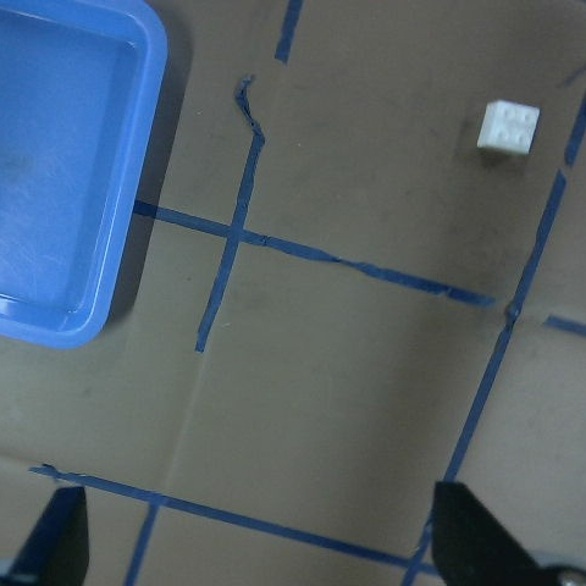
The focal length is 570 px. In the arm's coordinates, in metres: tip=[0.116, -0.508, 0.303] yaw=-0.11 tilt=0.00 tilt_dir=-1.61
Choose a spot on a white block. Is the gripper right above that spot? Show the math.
White block: pixel (509, 125)
Going straight down, the gripper lands at: (230, 320)
Error right in the picture: about 0.208 m
Error up in the picture: about 0.146 m
Picture right, in the arm's axes = (cos(yaw), sin(yaw)) = (cos(-0.11), sin(-0.11)) = (0.994, -0.110)
Picture up, in the arm's axes = (-sin(yaw), cos(yaw)) = (0.110, 0.994)
Move = error right * picture right + error up * picture up = 0.208 * (0.994, -0.110) + 0.146 * (0.110, 0.994) = (0.223, 0.122) m
Goal = tip + move = (0.116, -0.508) + (0.223, 0.122) = (0.339, -0.386) m
Length of the move = sqrt(0.223^2 + 0.122^2) = 0.254 m
Lined up (within 0.02 m)? 0.254 >= 0.02, so no
